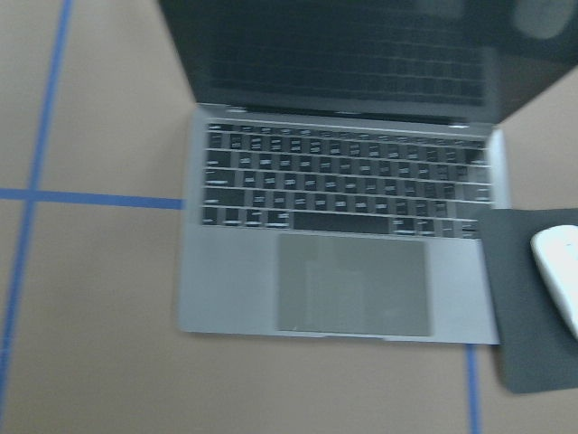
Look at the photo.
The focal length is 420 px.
**Question:** Measure longest side of the smooth grey trackpad.
**Answer:** 13.4 centimetres.

**Question:** How wide is the smooth grey trackpad where the fingers would close on it?
**Answer:** 8.6 centimetres.

